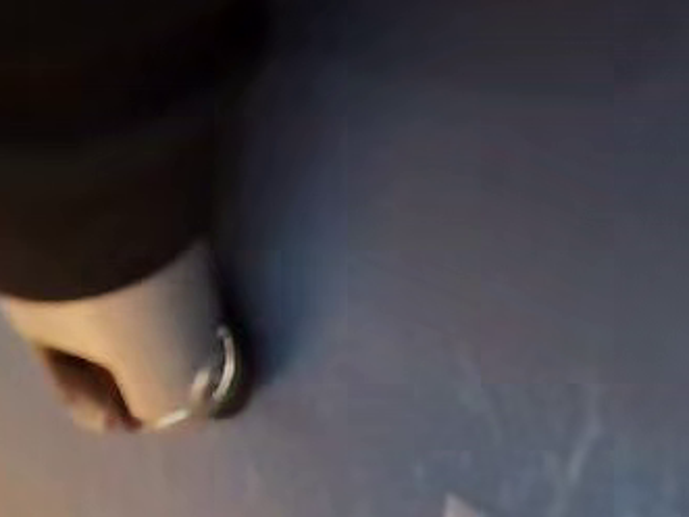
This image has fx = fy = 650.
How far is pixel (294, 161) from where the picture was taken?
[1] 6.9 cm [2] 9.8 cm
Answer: 2
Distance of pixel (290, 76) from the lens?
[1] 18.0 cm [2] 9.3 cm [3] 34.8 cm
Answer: 2
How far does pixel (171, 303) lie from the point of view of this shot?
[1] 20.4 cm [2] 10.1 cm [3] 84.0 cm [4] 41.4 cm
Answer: 2
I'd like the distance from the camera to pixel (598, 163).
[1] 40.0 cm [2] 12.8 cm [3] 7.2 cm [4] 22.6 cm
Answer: 3
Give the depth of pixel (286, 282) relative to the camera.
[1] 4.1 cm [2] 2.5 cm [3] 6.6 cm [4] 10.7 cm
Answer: 4
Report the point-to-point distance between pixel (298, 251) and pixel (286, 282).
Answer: 0.7 cm.
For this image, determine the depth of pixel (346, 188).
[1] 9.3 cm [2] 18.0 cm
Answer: 1
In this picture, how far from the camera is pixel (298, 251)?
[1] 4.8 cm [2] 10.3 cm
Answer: 2
